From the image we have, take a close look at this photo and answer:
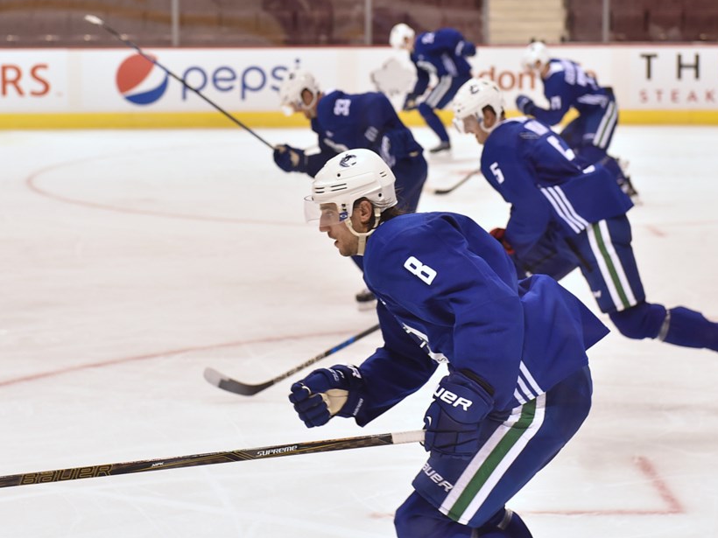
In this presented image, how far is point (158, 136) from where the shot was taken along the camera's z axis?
24.1m

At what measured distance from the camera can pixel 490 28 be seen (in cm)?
2633

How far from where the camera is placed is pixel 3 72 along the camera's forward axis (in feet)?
80.8

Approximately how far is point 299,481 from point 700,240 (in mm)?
7407

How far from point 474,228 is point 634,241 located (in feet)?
31.2

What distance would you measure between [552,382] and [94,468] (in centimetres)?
92

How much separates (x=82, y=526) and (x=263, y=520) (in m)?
0.44

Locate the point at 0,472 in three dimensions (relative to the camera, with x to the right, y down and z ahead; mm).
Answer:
(-969, 551, 6919)

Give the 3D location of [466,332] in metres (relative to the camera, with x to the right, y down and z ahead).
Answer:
(0.17, 0.10, 4.14)

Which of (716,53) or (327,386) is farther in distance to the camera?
(716,53)

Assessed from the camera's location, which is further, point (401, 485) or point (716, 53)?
point (716, 53)

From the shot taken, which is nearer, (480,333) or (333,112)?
(480,333)

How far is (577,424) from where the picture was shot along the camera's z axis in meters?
4.64

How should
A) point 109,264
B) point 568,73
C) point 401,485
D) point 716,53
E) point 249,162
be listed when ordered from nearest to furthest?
point 401,485, point 109,264, point 568,73, point 249,162, point 716,53

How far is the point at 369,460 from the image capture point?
23.1ft

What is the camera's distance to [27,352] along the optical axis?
952 cm

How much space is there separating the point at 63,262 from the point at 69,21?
13.2m

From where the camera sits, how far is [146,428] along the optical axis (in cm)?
773

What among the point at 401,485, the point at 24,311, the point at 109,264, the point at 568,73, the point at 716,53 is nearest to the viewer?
the point at 401,485

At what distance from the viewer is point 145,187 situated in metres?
18.0

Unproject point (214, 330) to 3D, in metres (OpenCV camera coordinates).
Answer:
(-0.58, 0.24, 10.21)

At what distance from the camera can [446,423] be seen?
13.9 feet

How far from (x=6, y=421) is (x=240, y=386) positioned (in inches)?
32.5
